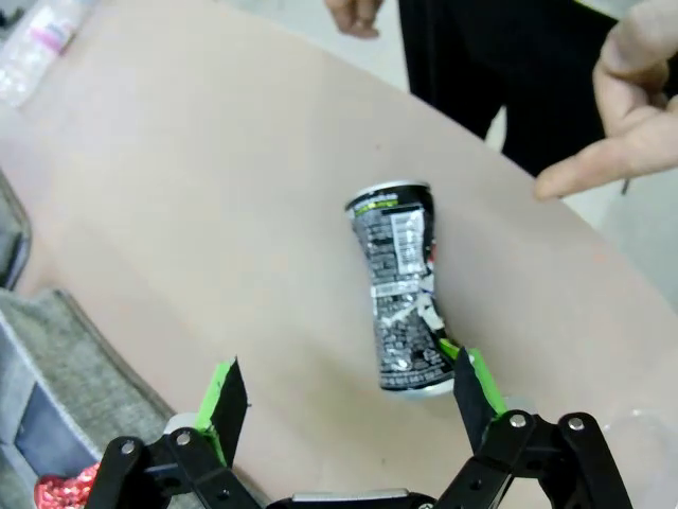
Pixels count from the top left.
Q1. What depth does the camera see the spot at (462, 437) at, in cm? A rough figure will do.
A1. 22 centimetres

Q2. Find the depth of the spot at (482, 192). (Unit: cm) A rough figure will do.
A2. 24 centimetres

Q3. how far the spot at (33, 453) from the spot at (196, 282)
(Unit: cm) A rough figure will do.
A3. 27 centimetres

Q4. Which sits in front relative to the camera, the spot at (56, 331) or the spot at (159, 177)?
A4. the spot at (56, 331)

